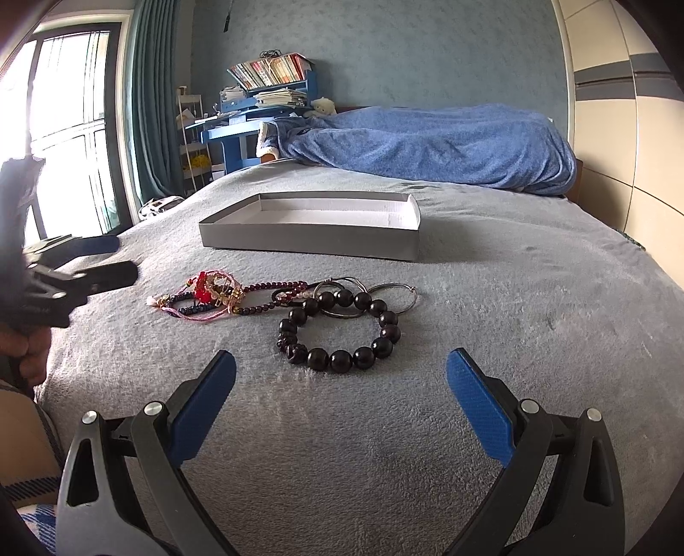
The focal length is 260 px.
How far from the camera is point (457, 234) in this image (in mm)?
371

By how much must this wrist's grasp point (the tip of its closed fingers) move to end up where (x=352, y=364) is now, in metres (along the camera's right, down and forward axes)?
(0.008, 0.016, 0.031)

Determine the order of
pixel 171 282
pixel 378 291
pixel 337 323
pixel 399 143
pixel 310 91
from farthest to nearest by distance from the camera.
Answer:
1. pixel 310 91
2. pixel 399 143
3. pixel 171 282
4. pixel 378 291
5. pixel 337 323

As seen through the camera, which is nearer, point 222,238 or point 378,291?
point 378,291

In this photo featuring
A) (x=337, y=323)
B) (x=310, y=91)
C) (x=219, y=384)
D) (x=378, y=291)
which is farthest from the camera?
(x=310, y=91)

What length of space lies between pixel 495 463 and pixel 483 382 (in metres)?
0.06

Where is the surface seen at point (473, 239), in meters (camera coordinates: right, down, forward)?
(0.198, -0.060, 0.350)

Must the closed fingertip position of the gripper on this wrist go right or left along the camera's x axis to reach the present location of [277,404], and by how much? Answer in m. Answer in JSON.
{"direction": "left", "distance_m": 0.036}

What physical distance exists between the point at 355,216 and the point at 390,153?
2.183 feet

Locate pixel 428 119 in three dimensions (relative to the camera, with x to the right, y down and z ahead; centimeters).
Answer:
(41.3, -74.1, 99.8)

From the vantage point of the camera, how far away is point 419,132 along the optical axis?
3.149ft

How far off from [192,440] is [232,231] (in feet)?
0.96

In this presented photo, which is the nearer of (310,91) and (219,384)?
(219,384)

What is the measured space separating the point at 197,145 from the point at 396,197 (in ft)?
7.20

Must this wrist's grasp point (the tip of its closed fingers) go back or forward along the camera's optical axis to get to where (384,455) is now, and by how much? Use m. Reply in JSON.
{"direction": "back", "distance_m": 0.022}

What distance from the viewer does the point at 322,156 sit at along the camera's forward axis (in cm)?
103.1

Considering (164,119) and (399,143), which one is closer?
(399,143)

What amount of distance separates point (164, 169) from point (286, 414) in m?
2.25

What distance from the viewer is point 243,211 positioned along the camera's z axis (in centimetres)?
44.0

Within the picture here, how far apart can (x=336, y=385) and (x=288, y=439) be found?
0.04 m

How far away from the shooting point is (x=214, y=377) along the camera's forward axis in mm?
88

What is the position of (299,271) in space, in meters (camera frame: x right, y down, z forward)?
(-0.042, -0.010, 0.276)

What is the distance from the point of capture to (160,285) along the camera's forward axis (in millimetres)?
258

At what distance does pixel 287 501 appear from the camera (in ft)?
0.28

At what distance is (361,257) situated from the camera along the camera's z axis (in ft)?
0.98

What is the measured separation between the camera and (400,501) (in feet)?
0.28

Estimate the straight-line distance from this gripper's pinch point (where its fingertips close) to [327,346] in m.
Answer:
0.05
